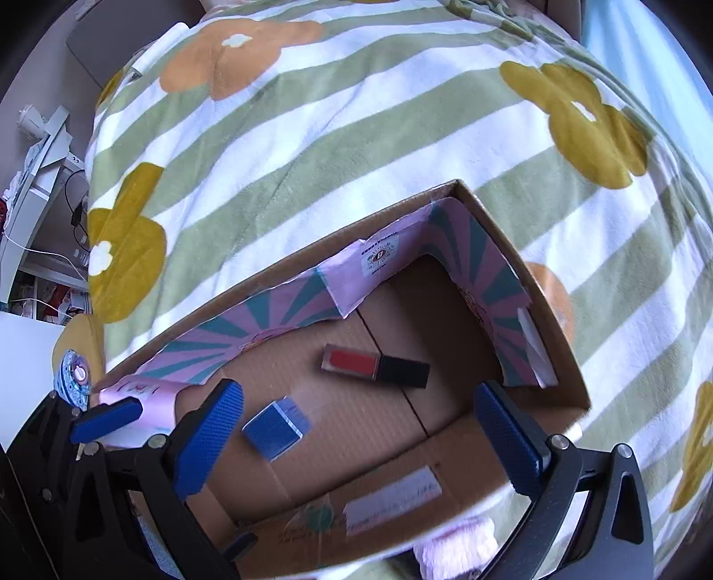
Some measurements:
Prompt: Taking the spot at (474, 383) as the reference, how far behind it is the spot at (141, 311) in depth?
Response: 40 mm.

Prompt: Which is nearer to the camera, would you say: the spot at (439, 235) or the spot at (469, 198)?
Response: The spot at (469, 198).

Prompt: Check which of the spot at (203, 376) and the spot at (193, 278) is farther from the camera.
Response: The spot at (193, 278).

